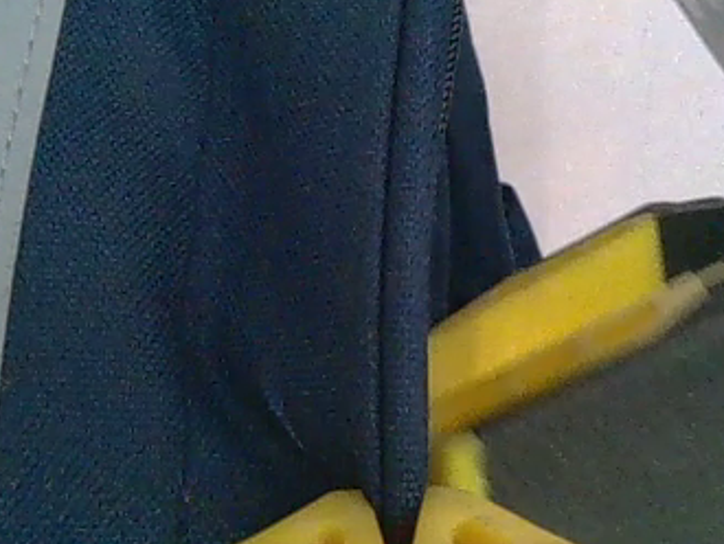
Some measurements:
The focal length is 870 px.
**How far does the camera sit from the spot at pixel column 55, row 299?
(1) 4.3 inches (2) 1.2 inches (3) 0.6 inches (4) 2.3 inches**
(1) 4.3 inches

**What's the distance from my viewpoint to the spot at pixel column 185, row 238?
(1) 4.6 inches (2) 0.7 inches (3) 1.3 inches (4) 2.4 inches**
(1) 4.6 inches

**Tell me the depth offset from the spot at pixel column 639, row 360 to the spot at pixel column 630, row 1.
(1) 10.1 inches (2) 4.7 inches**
(1) 10.1 inches

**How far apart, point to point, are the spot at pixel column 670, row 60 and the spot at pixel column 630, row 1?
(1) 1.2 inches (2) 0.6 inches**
(1) 1.2 inches

